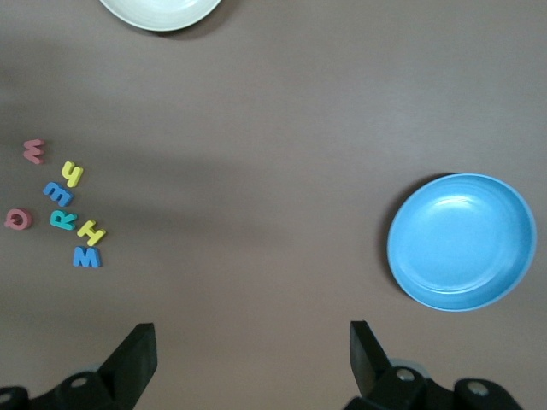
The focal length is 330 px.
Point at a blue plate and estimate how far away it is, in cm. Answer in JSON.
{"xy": [462, 239], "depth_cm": 46.8}
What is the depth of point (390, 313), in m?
0.499
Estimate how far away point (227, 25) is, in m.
0.434
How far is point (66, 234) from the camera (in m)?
0.498
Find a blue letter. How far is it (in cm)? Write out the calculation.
Position in the image: (86, 256)
Edges: (73, 255), (100, 258)
Span in pixels = √((100 - 73)² + (258 - 255)²) = 27 px
Physical span ≈ 4.1 cm
Depth = focal length × physical span / span in pixels = 330 × 4.1 / 27 = 50.1 cm
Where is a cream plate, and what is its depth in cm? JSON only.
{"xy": [149, 14], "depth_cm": 42.7}
